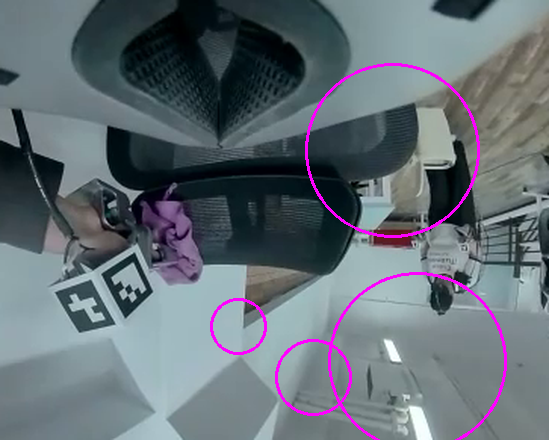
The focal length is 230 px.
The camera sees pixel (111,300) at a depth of 6.3 inches.
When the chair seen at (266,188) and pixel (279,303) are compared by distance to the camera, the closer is the chair seen at (266,188).
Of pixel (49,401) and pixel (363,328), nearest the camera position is pixel (49,401).
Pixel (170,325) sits 16.7 inches from the camera.
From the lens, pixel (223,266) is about 25.8 inches away.
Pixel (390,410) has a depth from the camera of 81.7 inches.
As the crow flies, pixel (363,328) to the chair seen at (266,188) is 203.3 inches.
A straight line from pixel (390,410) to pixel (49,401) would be 127.5 inches long.
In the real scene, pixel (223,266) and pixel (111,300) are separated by 19.7 inches, point to point.
